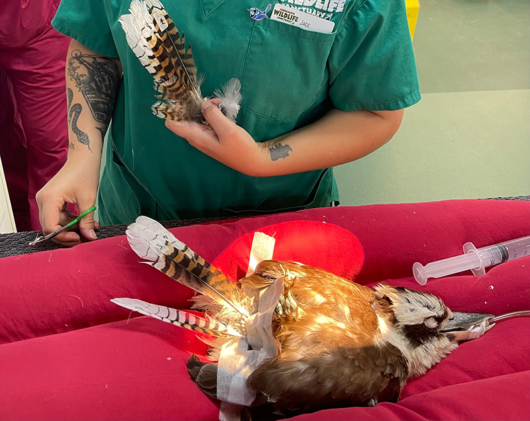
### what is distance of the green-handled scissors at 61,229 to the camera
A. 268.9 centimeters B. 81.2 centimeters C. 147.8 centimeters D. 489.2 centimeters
B

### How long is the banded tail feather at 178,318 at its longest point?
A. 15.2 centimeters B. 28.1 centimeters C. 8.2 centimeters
A

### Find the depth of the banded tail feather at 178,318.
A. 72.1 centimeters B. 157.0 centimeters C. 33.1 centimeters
A

